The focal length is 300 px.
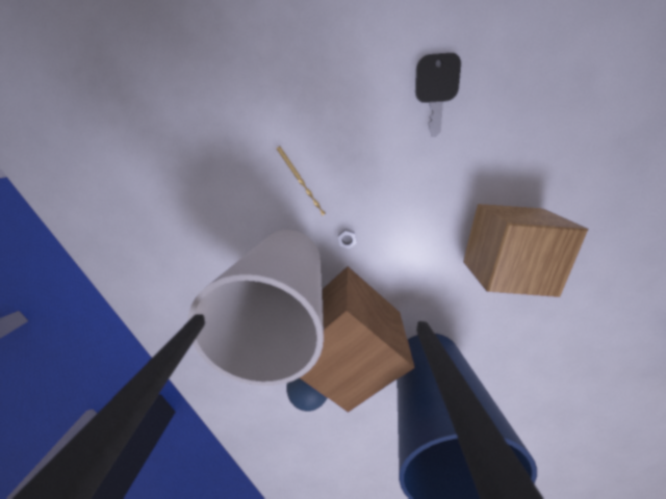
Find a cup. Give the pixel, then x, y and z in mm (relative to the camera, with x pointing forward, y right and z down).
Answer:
[264,314], at (214, -49, 46)

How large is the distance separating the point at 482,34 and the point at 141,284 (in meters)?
0.31

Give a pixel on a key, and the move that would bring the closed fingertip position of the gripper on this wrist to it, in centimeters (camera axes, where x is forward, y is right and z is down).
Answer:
(437, 84), offset (4.1, 7.6, -13.8)

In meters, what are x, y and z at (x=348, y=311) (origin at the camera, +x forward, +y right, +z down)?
(0.186, 0.009, 0.038)

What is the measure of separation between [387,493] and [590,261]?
338 mm

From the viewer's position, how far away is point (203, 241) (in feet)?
0.80

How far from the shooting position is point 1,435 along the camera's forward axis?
1.59 m

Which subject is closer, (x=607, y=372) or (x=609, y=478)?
(x=607, y=372)

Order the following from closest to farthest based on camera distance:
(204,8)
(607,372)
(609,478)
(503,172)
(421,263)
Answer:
(204,8) → (503,172) → (421,263) → (607,372) → (609,478)

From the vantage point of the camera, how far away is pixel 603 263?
23.1 cm

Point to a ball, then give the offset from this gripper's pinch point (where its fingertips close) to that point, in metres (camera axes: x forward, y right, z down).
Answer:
(304, 395), offset (0.106, -0.013, 0.087)

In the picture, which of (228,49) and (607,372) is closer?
(228,49)

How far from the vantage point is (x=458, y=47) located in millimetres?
182

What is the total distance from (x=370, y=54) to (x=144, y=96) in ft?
0.50

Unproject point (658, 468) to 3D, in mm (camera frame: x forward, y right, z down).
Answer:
(316, 343, 231)

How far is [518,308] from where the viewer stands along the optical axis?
250mm

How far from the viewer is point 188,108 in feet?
0.67

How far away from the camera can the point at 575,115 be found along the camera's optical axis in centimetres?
19.2

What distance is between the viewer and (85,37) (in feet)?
0.63

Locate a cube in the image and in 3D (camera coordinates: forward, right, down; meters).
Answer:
[358,343], at (0.195, 0.017, 0.061)

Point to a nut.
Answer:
[347,243]

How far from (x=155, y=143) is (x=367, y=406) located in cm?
30.0
